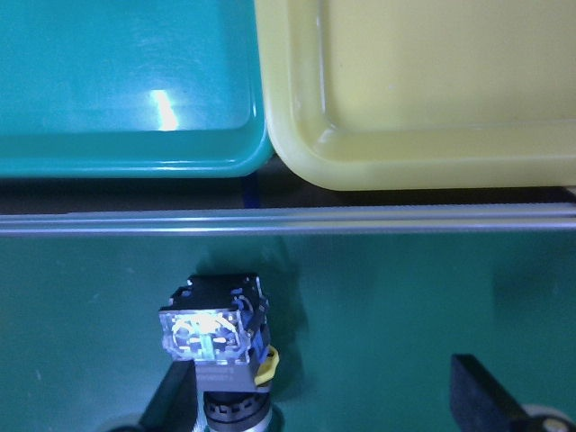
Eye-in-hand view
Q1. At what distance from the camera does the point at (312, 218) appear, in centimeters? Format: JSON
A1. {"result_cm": 17.5}

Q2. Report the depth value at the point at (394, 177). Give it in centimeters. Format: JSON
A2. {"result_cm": 19.2}

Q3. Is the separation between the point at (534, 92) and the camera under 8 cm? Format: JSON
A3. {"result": false}

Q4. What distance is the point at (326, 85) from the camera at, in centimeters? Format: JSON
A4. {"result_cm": 21.0}

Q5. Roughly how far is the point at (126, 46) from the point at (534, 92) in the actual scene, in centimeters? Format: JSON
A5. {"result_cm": 20.6}

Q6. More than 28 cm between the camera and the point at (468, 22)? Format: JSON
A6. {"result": false}

